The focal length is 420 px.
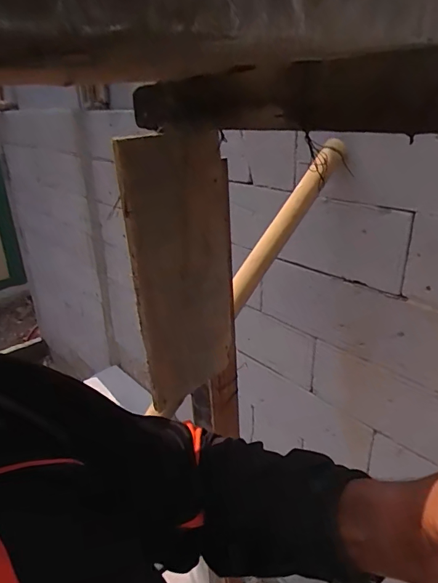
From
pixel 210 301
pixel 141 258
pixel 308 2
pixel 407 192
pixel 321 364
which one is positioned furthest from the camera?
pixel 321 364

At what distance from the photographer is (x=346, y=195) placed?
1.015 m

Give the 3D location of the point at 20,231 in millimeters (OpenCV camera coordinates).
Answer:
(-1194, -358, 2538)

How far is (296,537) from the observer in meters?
0.304

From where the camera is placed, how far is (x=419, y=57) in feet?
1.112

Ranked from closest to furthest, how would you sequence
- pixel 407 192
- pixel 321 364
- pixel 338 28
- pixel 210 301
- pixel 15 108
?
pixel 338 28
pixel 210 301
pixel 407 192
pixel 321 364
pixel 15 108

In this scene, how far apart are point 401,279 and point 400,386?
0.943 ft

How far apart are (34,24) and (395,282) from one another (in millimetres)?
996

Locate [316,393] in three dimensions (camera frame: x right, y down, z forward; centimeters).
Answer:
(30.4, 31.8, 131.4)

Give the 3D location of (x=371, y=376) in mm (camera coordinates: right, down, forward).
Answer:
(412, 230, 1145)

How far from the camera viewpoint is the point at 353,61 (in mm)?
373

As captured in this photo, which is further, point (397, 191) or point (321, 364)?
point (321, 364)

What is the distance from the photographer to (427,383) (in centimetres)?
101.4

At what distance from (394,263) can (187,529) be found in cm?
84.0

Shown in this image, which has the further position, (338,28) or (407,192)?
(407,192)

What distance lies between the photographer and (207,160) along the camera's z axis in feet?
1.927

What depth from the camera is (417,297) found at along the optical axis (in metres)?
0.970

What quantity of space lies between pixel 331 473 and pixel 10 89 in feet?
7.574

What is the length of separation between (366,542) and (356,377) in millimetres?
969

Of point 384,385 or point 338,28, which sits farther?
point 384,385

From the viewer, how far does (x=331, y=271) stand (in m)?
1.150

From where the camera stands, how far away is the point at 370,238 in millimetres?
1020

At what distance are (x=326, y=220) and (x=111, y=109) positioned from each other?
1008 mm
